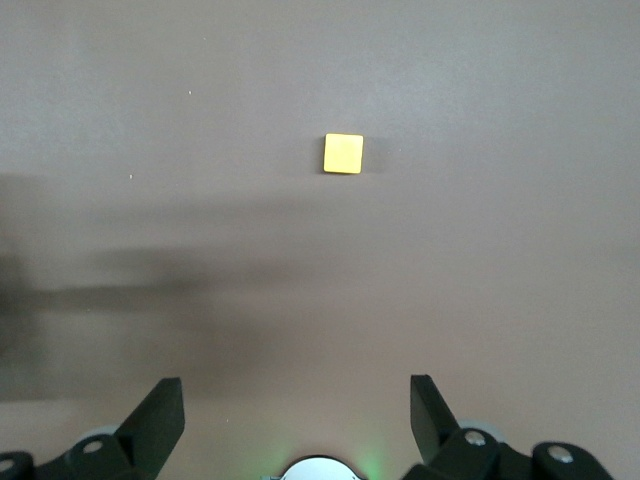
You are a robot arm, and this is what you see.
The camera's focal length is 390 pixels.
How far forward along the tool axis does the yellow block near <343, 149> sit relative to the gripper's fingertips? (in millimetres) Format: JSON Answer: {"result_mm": 382}
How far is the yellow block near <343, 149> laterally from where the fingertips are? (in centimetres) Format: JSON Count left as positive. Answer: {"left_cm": -4.3}
